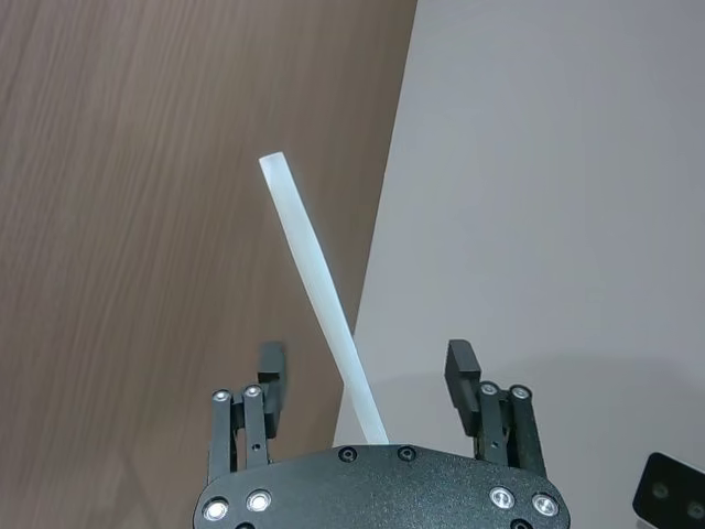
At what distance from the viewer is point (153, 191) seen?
12.65 inches

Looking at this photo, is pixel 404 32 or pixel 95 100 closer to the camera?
pixel 95 100

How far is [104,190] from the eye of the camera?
28.6cm

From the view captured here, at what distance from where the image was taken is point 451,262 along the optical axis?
602 mm

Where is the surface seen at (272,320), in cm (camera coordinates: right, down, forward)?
(-8.9, 6.1, 49.2)

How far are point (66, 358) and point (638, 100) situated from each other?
591 mm

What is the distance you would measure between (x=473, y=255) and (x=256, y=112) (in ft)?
1.10

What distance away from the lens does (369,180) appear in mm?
646

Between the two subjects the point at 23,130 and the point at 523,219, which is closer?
the point at 23,130

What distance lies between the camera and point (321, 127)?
50.4cm

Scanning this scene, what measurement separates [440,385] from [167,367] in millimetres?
372

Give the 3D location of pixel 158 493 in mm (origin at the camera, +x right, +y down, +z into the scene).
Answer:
(-171, 200, 380)

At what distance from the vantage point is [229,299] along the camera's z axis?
42.0 centimetres

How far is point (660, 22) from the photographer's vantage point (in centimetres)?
46.1

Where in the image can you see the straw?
(323, 300)

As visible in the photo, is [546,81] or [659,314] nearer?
[659,314]

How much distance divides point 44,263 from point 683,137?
576 millimetres

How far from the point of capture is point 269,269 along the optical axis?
0.47 m
